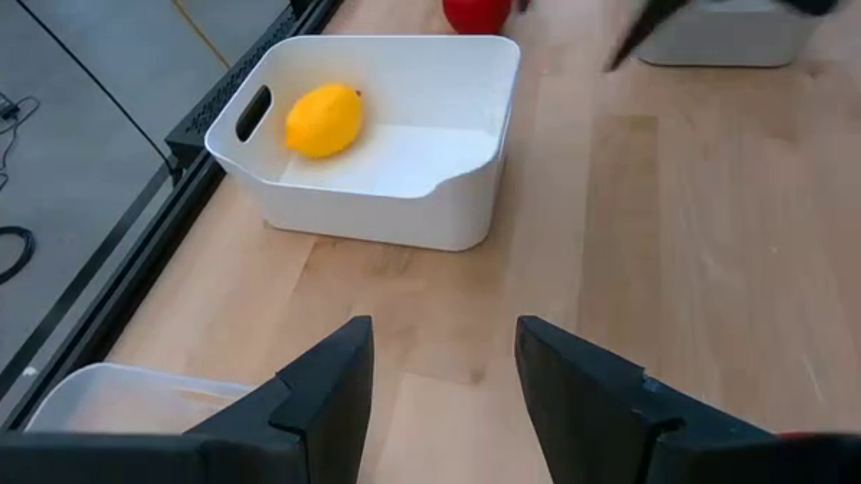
(1) Which is closer to the gripper's fingertips, the yellow fruit or the white basket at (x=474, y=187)?
Solution: The white basket
